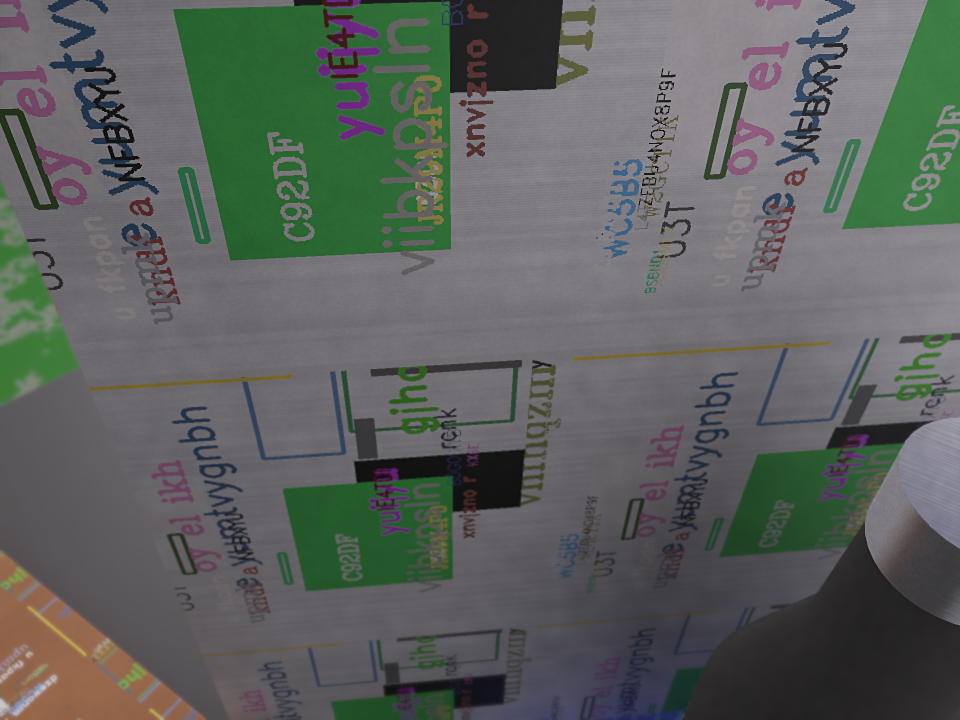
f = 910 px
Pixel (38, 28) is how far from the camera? 140 millimetres.
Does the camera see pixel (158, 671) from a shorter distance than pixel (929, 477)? No.
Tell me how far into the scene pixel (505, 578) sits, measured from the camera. 269 millimetres.
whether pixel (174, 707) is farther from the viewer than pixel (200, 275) Yes.
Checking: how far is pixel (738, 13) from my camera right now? 150 millimetres.
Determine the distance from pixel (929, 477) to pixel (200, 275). 135 millimetres.
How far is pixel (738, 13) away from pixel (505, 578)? 174 millimetres.
